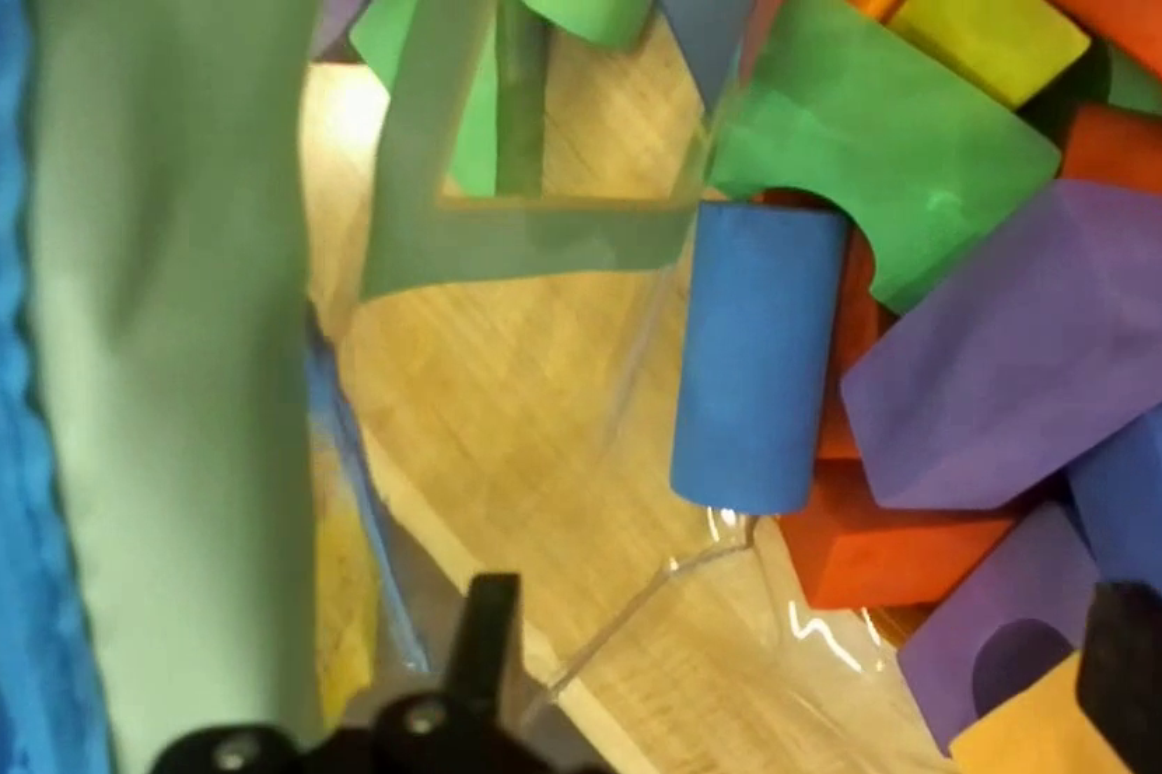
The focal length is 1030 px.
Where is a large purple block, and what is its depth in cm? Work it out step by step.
Location: (1010, 624)
Edge pixels: (963, 582), (1040, 677)
Apparent size = √((1040 - 963)² + (677 - 582)²) = 122 px
True size ≈ 3.4 cm
Depth = focal length · true size / apparent size = 1030 · 3.4 / 122 = 28.7 cm
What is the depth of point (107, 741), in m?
0.144
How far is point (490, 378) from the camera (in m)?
0.389
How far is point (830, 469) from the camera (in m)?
0.292
